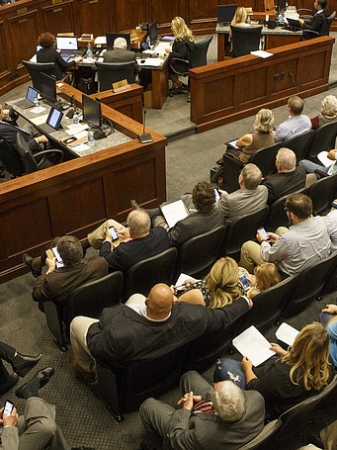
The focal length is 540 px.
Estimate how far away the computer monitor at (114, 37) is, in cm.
802.3
